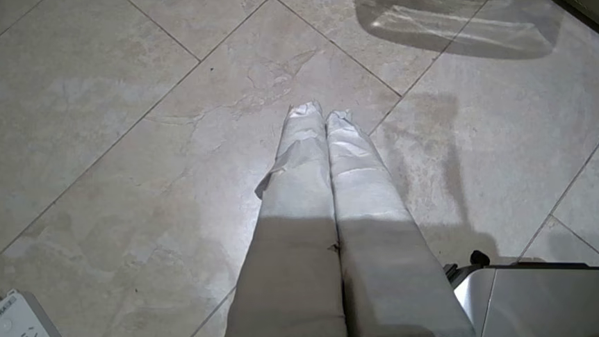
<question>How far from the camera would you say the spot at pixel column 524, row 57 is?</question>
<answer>89.8 cm</answer>
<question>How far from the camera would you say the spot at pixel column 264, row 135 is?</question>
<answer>82.6 cm</answer>
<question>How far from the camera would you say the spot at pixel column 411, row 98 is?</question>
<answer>86.2 cm</answer>
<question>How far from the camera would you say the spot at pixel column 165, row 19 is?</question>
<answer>87.0 cm</answer>
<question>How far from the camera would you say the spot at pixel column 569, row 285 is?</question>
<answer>54.3 cm</answer>
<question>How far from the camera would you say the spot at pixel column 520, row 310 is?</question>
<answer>53.2 cm</answer>
